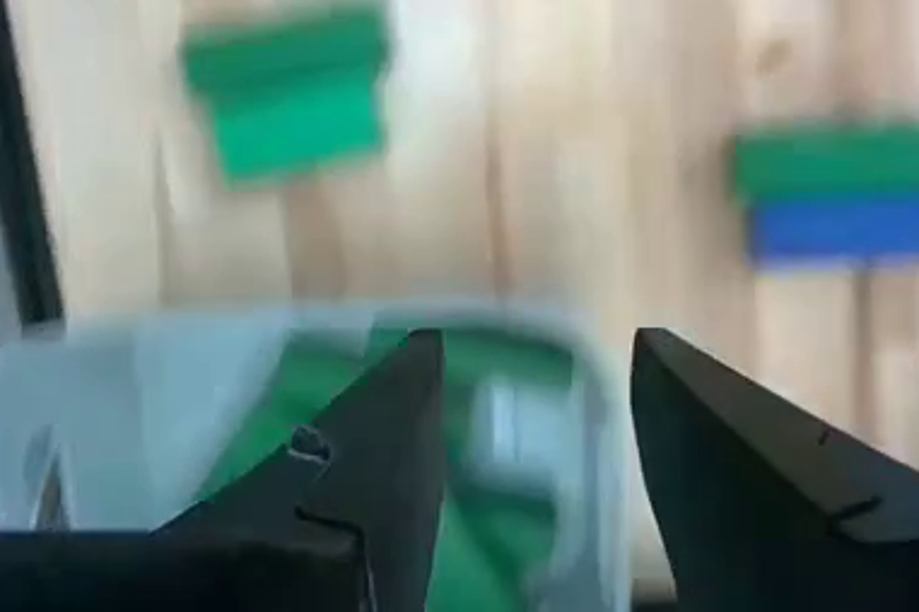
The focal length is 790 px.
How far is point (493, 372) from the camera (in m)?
0.300
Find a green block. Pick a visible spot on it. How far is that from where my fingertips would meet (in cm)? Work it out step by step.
Where the fingertips would meet: at (556, 369), depth ≈ 10.9 cm
Green block: at (818, 160), depth ≈ 27.0 cm
Ahead = object depth - fingertip depth = 27.0 - 10.9 = 16.1 cm
Right of the fingertips ≈ 10.6 cm
Down from the fingertips ≈ -4.5 cm
Straight-line distance = √(ahead² + right² + down²) = √(16.1² + 10.6² + (-4.5)²) = 19.8 cm
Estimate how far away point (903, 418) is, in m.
0.295
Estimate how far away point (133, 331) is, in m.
0.305
